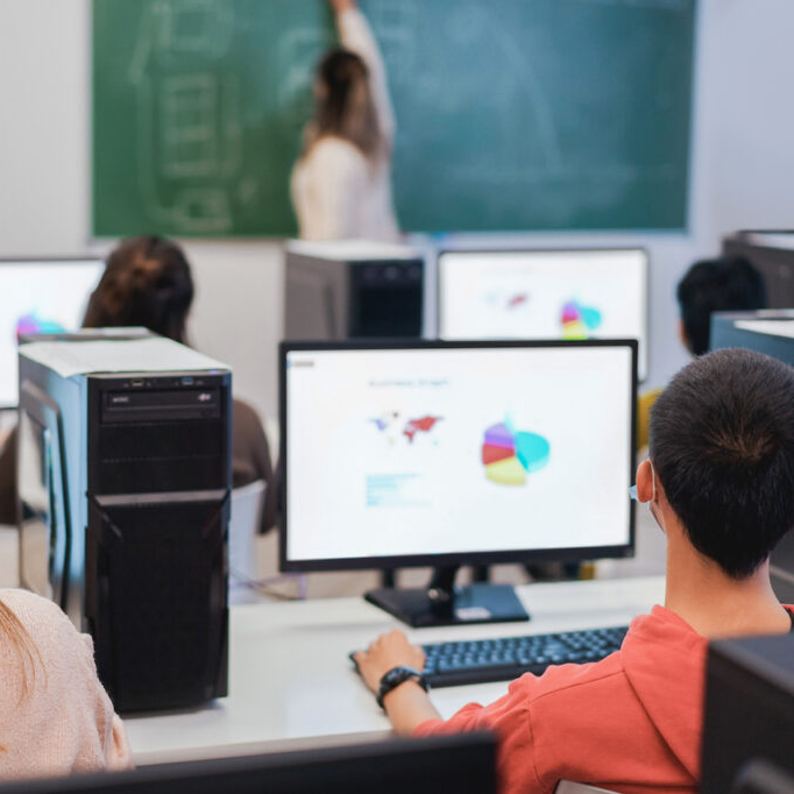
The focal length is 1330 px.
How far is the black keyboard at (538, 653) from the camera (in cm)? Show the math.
Endpoints: (424, 666), (618, 649)
Real size: about 26.9 cm
Size in pixels = sqrt((618 - 424)^2 + (666 - 649)^2) = 195 px
Distance from the camera = focal length * real size / size in pixels = 1330 * 26.9 / 195 = 183.5 cm
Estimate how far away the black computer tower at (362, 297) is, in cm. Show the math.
Endpoints: (283, 290), (424, 290)
Real size: about 30.5 cm
Size in pixels = 424 - 283 = 141 px
Distance from the camera = focal length * real size / size in pixels = 1330 * 30.5 / 141 = 287.7 cm
